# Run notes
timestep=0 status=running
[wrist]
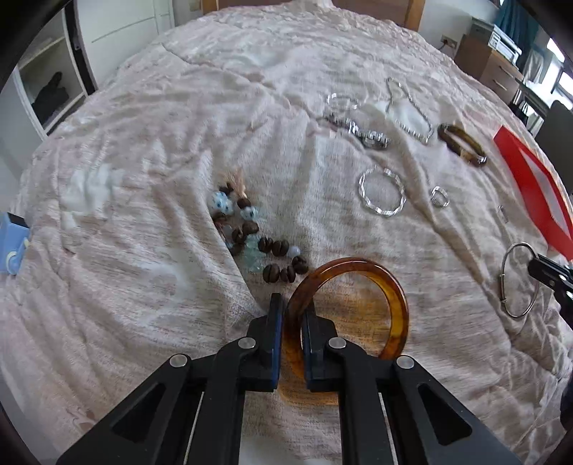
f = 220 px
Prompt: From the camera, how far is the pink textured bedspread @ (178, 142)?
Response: 15.3 centimeters.

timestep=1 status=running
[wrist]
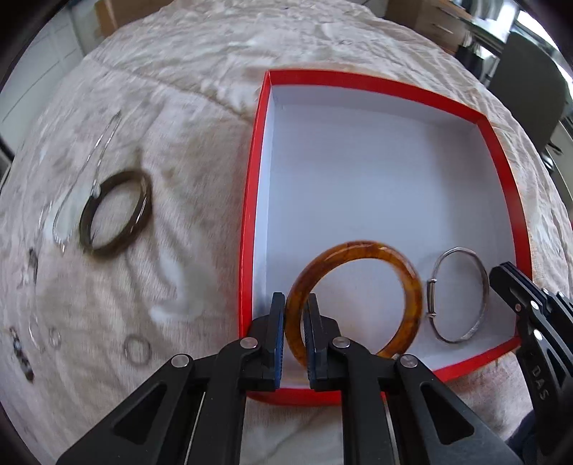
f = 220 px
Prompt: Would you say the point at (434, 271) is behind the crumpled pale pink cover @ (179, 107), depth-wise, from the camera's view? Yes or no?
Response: No.

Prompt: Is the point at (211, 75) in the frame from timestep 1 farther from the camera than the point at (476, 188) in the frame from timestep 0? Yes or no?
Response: Yes.

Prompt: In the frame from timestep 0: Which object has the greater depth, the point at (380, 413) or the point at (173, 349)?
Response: The point at (173, 349).

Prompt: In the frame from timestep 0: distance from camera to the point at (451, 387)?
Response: 9.3 centimeters.

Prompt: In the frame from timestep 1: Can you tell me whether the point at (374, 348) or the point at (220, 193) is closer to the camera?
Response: The point at (374, 348).

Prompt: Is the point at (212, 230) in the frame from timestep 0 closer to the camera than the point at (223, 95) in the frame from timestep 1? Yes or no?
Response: Yes.

